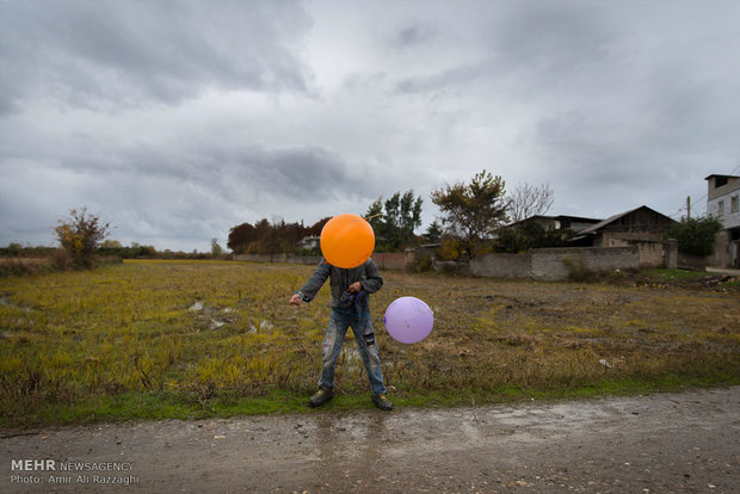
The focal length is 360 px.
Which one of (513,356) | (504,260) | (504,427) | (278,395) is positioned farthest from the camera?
(504,260)

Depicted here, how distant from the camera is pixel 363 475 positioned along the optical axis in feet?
9.00

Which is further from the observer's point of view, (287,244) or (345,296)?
(287,244)

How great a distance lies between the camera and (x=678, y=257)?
74.9 feet

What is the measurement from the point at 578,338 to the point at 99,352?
9.29m

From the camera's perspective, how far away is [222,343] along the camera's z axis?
6.95 metres

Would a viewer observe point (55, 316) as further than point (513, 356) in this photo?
Yes

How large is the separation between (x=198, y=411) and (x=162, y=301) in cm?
974

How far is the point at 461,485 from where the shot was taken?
2621 millimetres

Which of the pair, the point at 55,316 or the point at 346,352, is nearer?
the point at 346,352

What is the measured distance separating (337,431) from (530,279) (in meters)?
22.6

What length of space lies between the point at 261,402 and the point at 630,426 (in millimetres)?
3940

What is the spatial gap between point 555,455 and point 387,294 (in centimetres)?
1268

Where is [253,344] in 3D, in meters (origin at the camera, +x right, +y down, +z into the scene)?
(-2.26, 1.89, 6.93)

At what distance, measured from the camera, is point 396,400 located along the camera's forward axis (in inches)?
167

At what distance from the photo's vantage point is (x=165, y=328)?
26.5ft

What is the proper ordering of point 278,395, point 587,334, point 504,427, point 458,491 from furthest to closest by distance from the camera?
1. point 587,334
2. point 278,395
3. point 504,427
4. point 458,491

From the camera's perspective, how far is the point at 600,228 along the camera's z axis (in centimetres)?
3388

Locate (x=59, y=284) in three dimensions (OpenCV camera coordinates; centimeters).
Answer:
(-1408, 170, 1614)

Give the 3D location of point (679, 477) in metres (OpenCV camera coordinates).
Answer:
(2.36, 1.76, 2.72)

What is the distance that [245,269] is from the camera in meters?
35.4

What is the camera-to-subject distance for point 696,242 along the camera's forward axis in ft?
74.5

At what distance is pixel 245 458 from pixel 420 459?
57.9 inches
